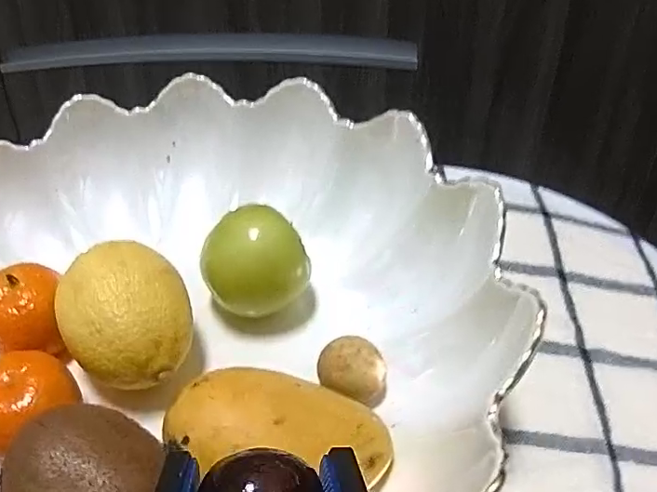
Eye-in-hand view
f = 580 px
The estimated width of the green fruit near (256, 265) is 4.3 cm.
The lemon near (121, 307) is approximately 5.3 cm in width.
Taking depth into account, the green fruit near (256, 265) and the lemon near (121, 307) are 5.8 cm apart.
